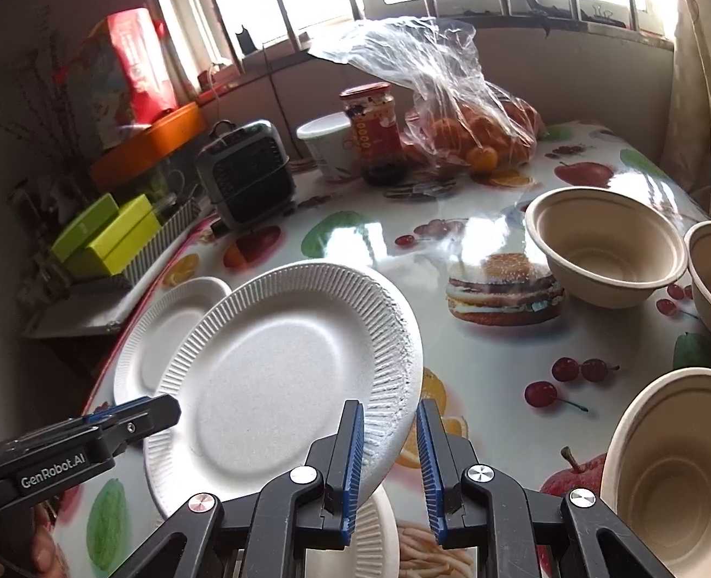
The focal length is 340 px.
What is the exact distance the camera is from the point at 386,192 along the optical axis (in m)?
0.420

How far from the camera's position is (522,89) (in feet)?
1.625

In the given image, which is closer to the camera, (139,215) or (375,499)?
(375,499)

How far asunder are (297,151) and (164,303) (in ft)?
1.599

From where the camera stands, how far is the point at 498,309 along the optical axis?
0.756 feet

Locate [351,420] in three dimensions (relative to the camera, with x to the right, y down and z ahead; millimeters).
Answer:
(-2, 42, 103)

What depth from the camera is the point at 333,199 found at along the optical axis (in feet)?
1.468

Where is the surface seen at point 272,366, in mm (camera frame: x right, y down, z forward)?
(-46, 41, 177)

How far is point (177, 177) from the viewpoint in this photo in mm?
636

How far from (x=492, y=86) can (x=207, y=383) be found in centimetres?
50.5

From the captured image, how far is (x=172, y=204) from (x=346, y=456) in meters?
0.667

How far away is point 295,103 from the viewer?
0.639 meters

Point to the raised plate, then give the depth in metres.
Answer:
(278, 378), 0.170 metres

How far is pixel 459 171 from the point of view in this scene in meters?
0.405

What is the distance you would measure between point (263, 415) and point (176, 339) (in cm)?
21.1

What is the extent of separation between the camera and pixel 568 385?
17.1 centimetres

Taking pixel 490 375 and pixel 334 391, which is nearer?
pixel 334 391

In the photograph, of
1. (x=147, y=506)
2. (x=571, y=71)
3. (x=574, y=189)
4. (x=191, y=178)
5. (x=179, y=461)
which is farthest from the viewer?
(x=191, y=178)
